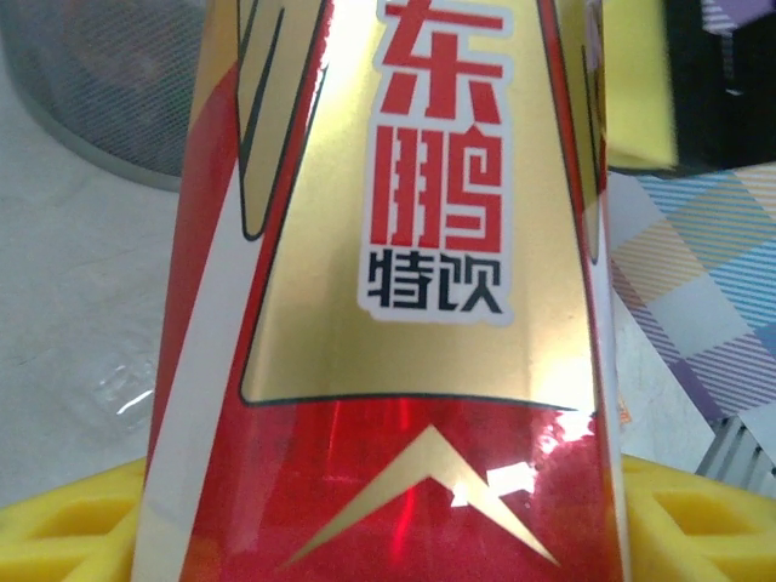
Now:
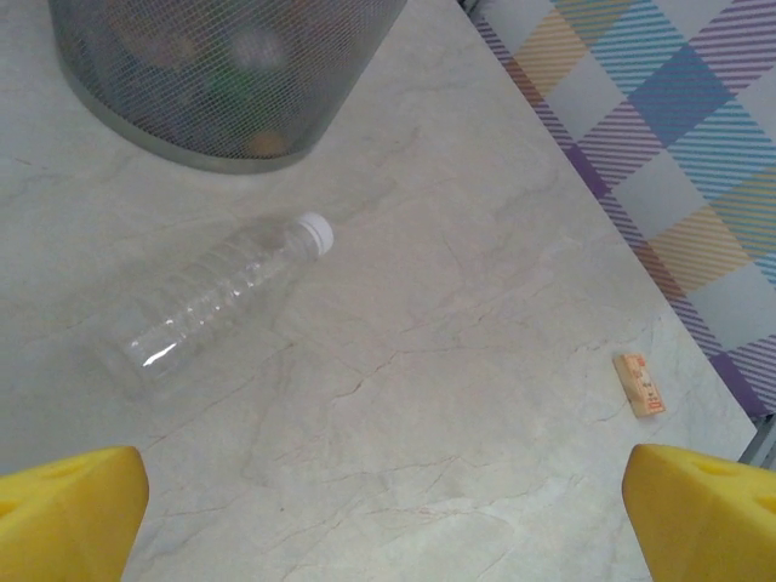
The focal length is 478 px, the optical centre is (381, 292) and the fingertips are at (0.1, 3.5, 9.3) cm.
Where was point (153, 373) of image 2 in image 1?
[127, 423]
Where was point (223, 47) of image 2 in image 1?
[188, 68]
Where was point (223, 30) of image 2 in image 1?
[189, 51]
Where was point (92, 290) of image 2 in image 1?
[52, 324]
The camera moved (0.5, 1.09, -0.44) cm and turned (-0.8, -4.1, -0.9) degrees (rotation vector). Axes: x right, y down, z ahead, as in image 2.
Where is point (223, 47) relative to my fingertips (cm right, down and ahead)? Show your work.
Match in image 1: (188, 68)
Lens distortion: small
With the camera's turn undone = (188, 68) rotated by (0.8, 4.1, 0.9) degrees = (229, 63)
Shift in y = 63 - 47 = 16 px
Pixels from centre = 63 - 292 = -229 px
Depth = (focal length * move down - pixels from centre * move ahead) / shift = (478 * 1.09 - (-229) * (-0.44)) / 16 = (521.02 - 100.76) / 16 = 420.26 / 16 = 26.3 cm
Right of the camera ~ -8.7 cm
Down from the camera ~ -13.7 cm
From the fingertips = (right, down, depth) - fingertips = (-8.7, -13.7, 26.3) - (0.1, 3.5, 9.3) = (-8.8, -17.2, 17.0) cm
Would closing now pinch that exact spot? no
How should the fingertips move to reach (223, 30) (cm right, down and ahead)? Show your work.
Match in image 1: (189, 51)
Lens distortion: small
With the camera's turn undone = (189, 51) rotated by (0.8, 4.1, 0.9) degrees = (230, 46)
Shift in y = 46 - 30 = 16 px
Pixels from centre = 46 - 292 = -246 px
Depth = (focal length * move down - pixels from centre * move ahead) / shift = (478 * 1.09 - (-246) * (-0.44)) / 16 = (521.02 - 108.24) / 16 = 412.78 / 16 = 25.8 cm
Right of the camera ~ -8.6 cm
Down from the camera ~ -14.3 cm
From the fingertips = (right, down, depth) - fingertips = (-8.6, -14.3, 25.8) - (0.1, 3.5, 9.3) = (-8.7, -17.8, 16.5) cm
Would closing now pinch that exact spot? no
